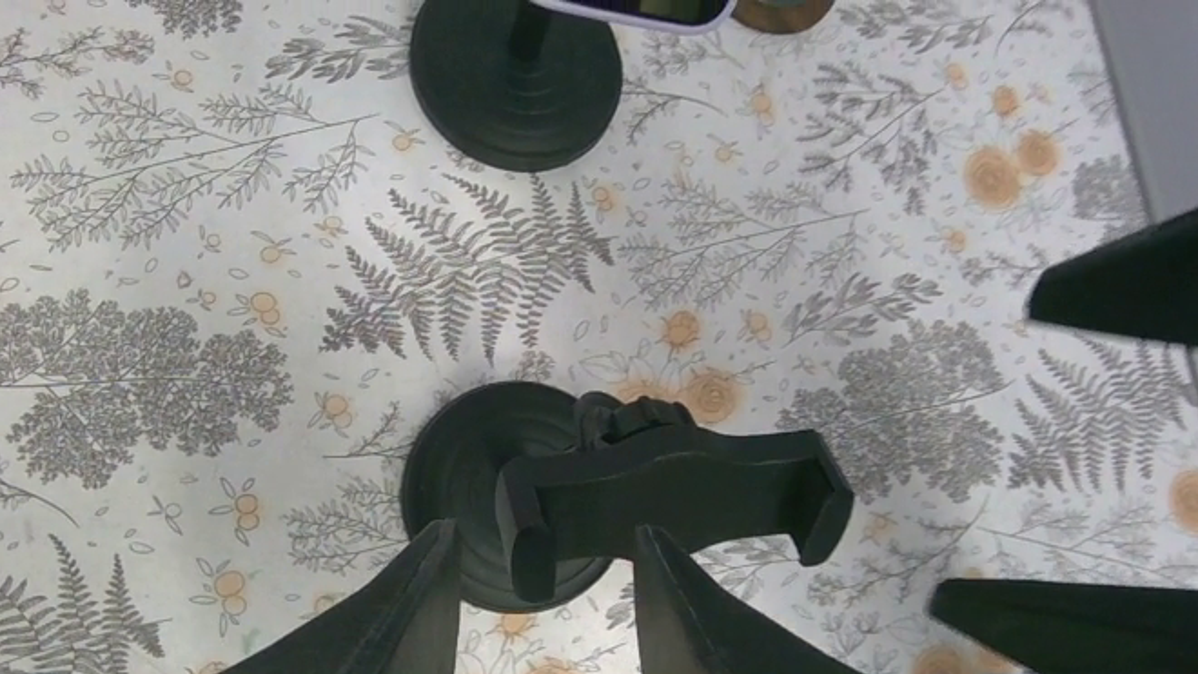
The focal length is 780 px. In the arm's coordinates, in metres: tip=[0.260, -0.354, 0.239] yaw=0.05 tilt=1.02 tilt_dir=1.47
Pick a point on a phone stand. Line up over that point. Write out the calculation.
Phone stand: pixel (512, 64)
Where the gripper would land: (540, 542)
Gap right in the image ≈ 0.028 m (measured parallel to the ground, though from here the point appears left of the landing spot)
Gap up in the image ≈ 0.242 m
Image right, in the arm's axes = (cos(yaw), sin(yaw)) = (cos(0.05), sin(0.05)) = (0.999, 0.050)
Image up, in the arm's axes = (-sin(yaw), cos(yaw)) = (-0.050, 0.999)
Move = gap right × image right + gap up × image up = 0.028 × (0.999, 0.050) + 0.242 × (-0.050, 0.999) = (0.016, 0.243) m
New position = tip + move = (0.260, -0.354) + (0.016, 0.243) = (0.276, -0.111) m
Distance to move = √(0.016² + 0.243²) = 0.244 m
Lined up before the move (within 0.02 m)? 0.244 ≥ 0.02, so no
